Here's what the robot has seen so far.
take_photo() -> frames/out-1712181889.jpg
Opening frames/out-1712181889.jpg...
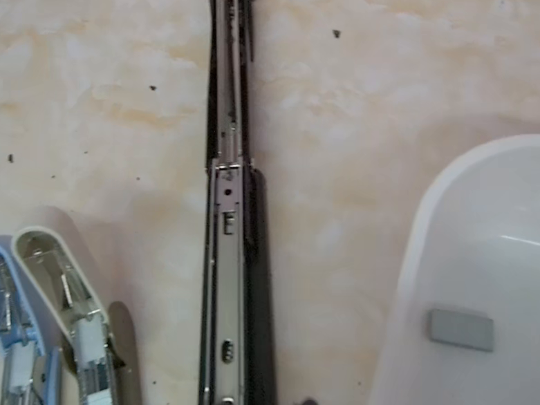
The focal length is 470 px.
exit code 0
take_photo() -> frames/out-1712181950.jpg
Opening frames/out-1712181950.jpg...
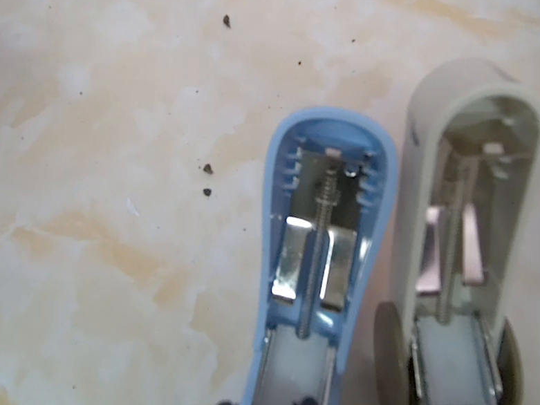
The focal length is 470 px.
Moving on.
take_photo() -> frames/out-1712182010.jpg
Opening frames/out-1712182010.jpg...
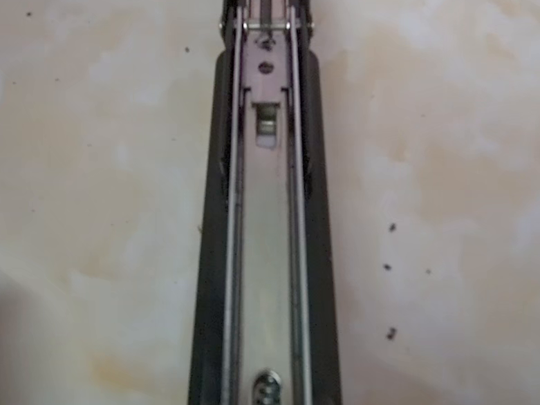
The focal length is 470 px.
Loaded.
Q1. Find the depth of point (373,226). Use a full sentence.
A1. In camera coordinates, point (373,226) has a depth of 0.131m.

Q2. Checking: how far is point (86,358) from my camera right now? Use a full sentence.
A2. Along the camera's viewing axis, point (86,358) is 0.117m out.

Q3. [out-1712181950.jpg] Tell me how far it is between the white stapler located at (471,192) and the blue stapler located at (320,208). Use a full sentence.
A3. Measured point to point, the white stapler located at (471,192) and the blue stapler located at (320,208) are 0.031m apart.

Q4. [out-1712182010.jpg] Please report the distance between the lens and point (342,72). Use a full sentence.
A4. The z-distance from the camera to point (342,72) is 0.148m.

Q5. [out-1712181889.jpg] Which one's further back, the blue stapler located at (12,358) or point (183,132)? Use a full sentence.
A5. As for the blue stapler located at (12,358) and point (183,132), the farther away is point (183,132).

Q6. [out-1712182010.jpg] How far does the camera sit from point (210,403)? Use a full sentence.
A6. The camera sees point (210,403) at a depth of 0.089m.

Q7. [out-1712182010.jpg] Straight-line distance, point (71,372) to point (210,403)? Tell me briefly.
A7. Straight-line distance, point (71,372) to point (210,403): 0.046m.

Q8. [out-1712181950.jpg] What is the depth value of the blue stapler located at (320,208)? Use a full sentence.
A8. The estimated depth of the blue stapler located at (320,208) from the camera is 0.093m.

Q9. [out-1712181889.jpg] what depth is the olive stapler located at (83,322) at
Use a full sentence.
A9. In camera coordinates, the olive stapler located at (83,322) has a depth of 0.219m.

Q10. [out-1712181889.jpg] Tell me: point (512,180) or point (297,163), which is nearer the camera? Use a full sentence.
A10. From the camera's viewpoint, the closer of point (512,180) and point (297,163) is point (512,180).

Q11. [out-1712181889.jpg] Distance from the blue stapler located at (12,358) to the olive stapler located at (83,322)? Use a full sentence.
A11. In the real scene, the olive stapler located at (83,322) and the blue stapler located at (12,358) are separated by 0.041m, point to point.

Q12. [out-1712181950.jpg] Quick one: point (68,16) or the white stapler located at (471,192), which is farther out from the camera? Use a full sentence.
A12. Comparing the white stapler located at (471,192) with point (68,16), the object at greater depth is point (68,16).

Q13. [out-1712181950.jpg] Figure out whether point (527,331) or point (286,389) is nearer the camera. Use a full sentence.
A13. Of the two, point (286,389) and point (527,331), the one nearest the camera is point (286,389).

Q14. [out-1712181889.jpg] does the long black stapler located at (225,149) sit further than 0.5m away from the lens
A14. nope

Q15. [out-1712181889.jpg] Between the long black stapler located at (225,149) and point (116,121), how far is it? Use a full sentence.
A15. As the crow flies, point (116,121) to the long black stapler located at (225,149) is 0.094m.

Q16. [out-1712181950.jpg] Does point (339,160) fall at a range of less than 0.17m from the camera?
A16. yep

